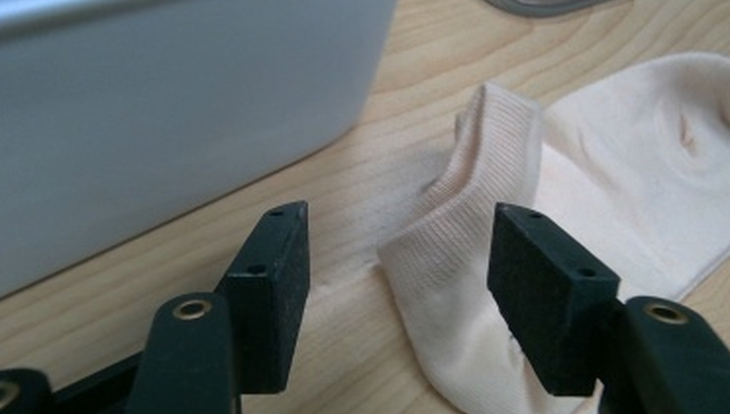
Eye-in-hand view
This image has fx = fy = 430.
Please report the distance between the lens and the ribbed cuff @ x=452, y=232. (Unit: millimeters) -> I'd say 108mm.
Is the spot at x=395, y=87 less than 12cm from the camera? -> no
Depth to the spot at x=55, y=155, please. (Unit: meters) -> Around 0.081m.
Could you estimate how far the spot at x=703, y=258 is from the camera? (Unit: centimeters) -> It's about 15.6cm away.
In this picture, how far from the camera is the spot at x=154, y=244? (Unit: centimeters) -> The camera is 12.6cm from the spot at x=154, y=244.
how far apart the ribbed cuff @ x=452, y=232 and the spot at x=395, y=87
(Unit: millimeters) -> My estimate is 91mm.
